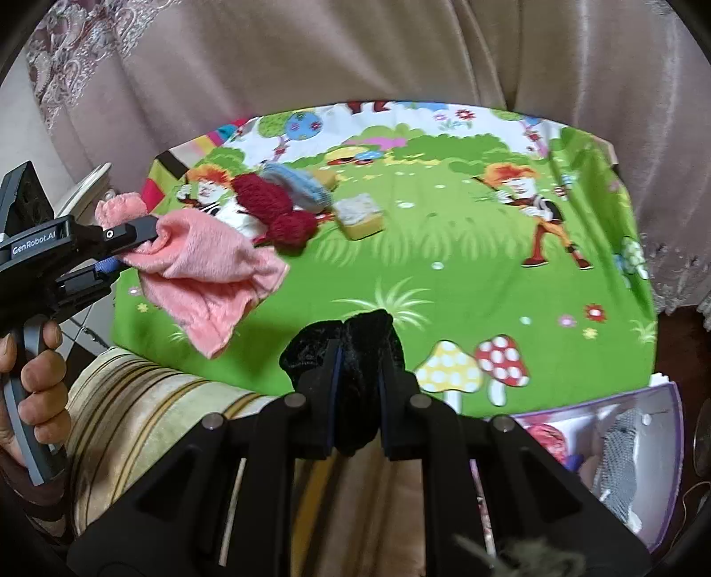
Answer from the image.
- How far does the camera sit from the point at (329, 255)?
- Approximately 34.9 centimetres.
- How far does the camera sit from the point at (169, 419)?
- Approximately 16.6 centimetres.
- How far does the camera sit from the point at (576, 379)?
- Approximately 19.8 centimetres.
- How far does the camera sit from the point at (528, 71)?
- Approximately 38.0 centimetres.
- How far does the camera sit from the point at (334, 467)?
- Approximately 14.4 centimetres.
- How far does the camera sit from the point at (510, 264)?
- Approximately 29.9 centimetres.
